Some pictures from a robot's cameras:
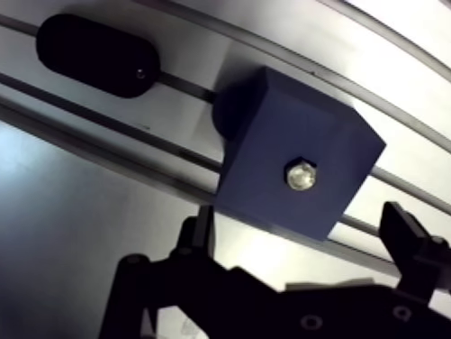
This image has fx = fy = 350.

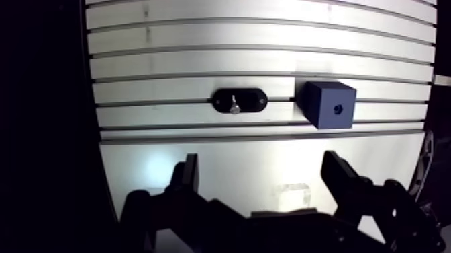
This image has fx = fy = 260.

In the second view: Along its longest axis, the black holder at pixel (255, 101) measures 11.1 cm.
